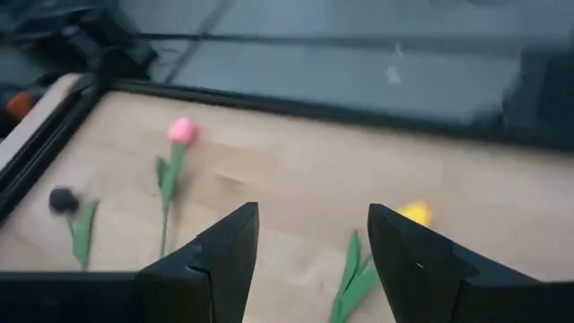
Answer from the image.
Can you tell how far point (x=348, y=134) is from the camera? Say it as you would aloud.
Thirty-seven centimetres
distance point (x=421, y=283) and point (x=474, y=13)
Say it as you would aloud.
One hundred ninety-five centimetres
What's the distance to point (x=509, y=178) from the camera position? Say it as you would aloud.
Twenty-nine centimetres
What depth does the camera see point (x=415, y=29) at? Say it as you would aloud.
One hundred sixty-one centimetres
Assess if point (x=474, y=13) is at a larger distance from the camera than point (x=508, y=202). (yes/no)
Yes
